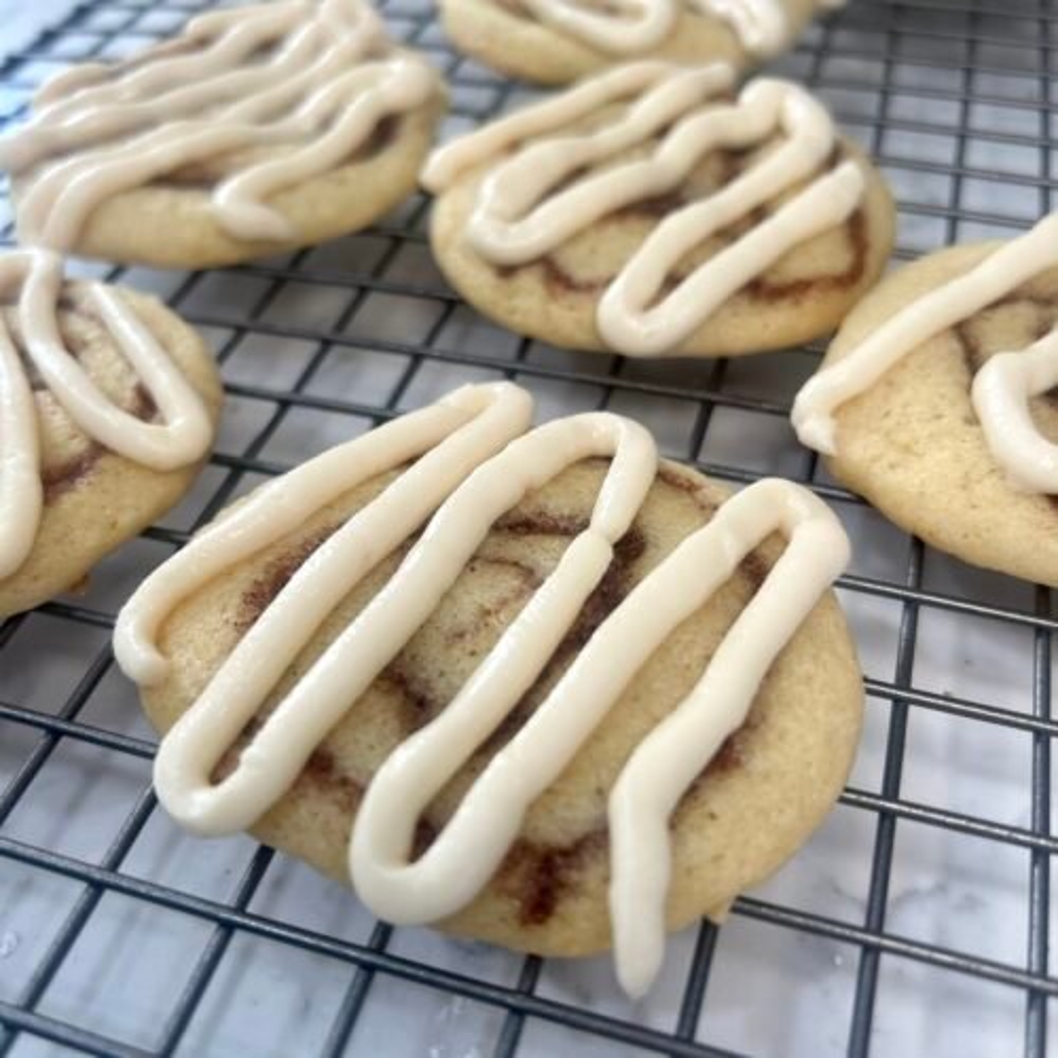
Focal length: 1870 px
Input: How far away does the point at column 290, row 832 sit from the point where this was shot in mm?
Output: approx. 179 mm
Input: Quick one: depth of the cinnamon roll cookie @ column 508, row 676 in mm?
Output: approx. 179 mm
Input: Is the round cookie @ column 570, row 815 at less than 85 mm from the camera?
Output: nope
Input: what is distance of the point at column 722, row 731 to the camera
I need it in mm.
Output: approx. 178 mm
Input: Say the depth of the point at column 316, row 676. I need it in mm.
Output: approx. 181 mm
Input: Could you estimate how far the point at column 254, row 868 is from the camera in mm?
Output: approx. 187 mm
